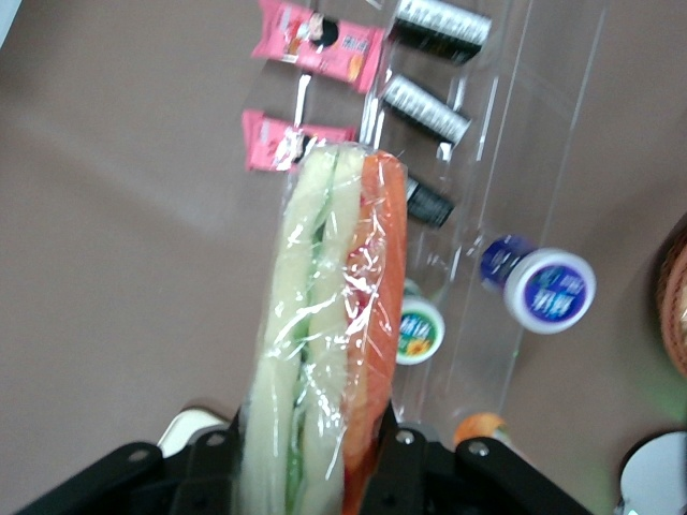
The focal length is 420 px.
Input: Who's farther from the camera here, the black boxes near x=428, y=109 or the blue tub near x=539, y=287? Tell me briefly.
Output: The black boxes are the more distant one.
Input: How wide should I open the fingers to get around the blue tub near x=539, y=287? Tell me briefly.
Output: About 5.7 centimeters, judging by the image.
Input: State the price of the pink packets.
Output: Can't tell from the photo.
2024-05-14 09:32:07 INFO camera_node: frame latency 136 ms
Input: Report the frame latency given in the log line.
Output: 136 ms
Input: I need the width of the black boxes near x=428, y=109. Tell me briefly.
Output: Around 2.4 centimeters, I'd say.
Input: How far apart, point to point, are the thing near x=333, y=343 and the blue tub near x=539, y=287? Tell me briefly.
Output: Straight line: 19.9 centimeters.
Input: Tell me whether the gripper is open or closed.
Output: The gripper is closed around a wrapped pack of green and orange sticks.
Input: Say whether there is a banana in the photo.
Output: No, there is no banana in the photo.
